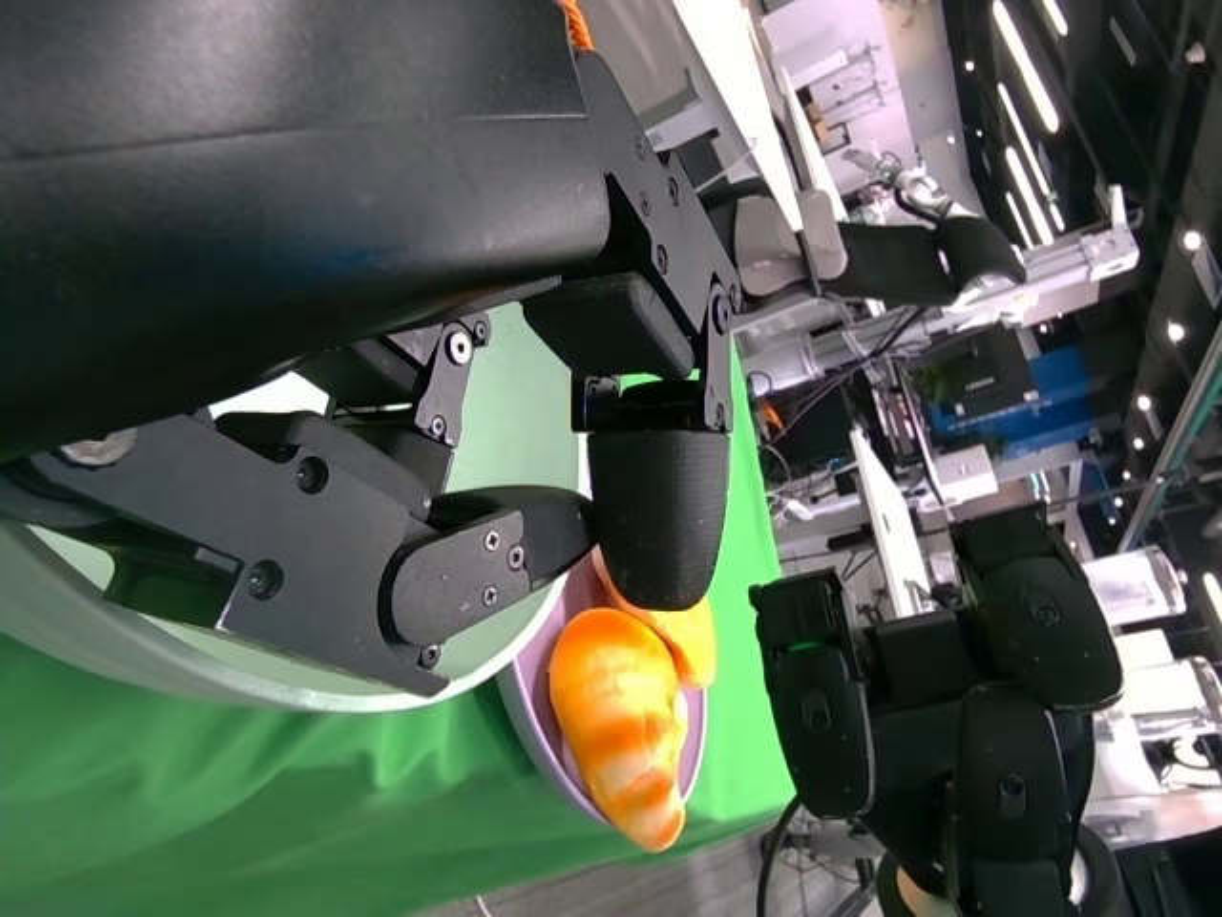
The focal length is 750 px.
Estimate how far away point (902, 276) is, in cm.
200.2
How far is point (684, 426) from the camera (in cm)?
16.4
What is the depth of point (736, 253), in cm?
190.2
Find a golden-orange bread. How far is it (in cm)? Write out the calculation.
Position in the image: (613, 682)
Endpoints: (585, 611), (673, 841)
Apparent span = √((673 - 585)² + (841 - 611)²) = 246 px
True span ≈ 10.8 cm
Depth = focal length · true span / apparent span = 750 · 10.8 / 246 = 32.9 cm
